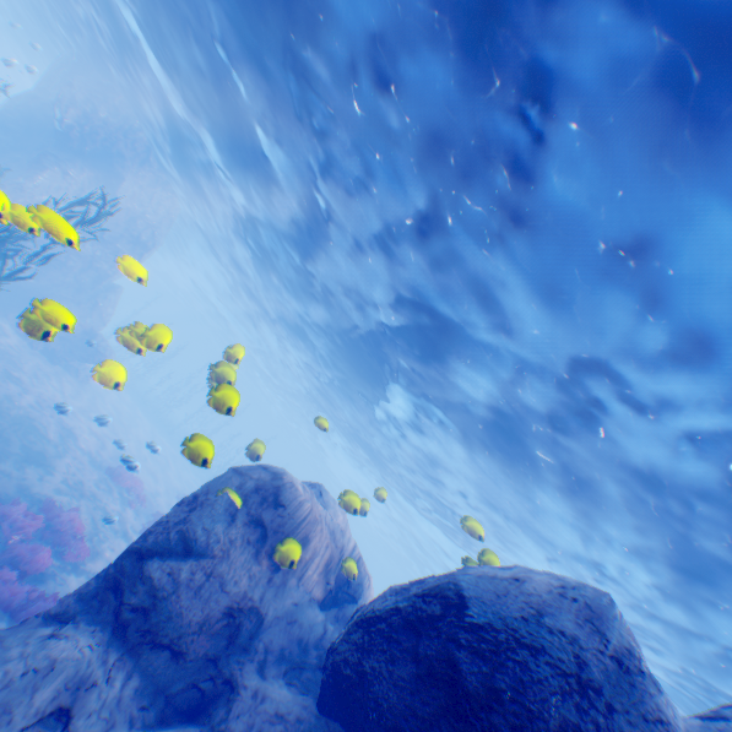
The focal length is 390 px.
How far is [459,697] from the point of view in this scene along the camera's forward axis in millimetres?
4609

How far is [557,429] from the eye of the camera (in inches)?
436

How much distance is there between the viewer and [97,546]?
13.9 metres

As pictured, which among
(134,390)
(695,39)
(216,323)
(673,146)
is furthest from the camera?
(216,323)

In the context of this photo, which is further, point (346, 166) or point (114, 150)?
point (114, 150)

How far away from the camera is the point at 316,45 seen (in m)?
8.96

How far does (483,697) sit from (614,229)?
692cm

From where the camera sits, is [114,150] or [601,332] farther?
[114,150]

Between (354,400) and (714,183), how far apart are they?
21.5 meters

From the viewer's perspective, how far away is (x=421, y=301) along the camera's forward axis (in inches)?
483

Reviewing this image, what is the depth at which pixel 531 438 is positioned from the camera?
12.4 m

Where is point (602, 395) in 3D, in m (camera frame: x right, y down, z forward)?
(5.39, 0.67, 8.98)

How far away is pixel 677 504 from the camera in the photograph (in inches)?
368

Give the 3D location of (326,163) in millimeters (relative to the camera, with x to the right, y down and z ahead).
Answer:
(-1154, -5968, 11533)

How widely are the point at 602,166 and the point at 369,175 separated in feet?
19.5

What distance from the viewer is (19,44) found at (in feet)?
128

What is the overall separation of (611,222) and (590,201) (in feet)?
1.59

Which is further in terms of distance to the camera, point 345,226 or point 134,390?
point 134,390

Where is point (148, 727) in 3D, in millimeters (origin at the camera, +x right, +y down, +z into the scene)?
(-3207, 5347, 5803)

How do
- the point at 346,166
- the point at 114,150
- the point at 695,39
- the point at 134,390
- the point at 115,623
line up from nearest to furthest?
the point at 695,39 < the point at 115,623 < the point at 346,166 < the point at 114,150 < the point at 134,390

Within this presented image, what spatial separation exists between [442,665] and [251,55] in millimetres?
14523

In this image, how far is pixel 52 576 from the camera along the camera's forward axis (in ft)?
36.5

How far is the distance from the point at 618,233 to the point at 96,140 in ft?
93.7
